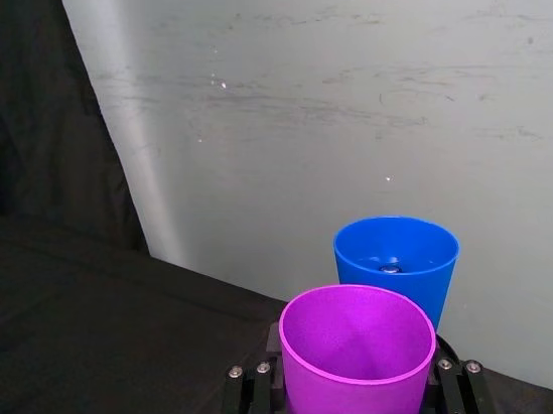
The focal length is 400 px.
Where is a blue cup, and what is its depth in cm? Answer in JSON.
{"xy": [406, 256], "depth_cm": 23.7}
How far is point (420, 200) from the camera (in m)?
0.62
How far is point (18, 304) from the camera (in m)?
0.46
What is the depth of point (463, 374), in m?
0.13
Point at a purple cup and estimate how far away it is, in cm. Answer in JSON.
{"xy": [359, 342], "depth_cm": 13.6}
